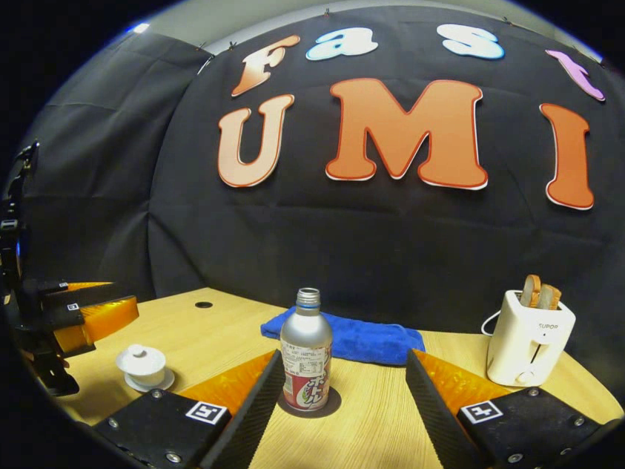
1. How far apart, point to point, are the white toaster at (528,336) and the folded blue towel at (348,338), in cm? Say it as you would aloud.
thirty-one centimetres
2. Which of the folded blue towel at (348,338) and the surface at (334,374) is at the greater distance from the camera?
the folded blue towel at (348,338)
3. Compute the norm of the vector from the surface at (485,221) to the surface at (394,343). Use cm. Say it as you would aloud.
thirty centimetres
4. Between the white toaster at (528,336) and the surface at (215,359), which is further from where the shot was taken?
the surface at (215,359)
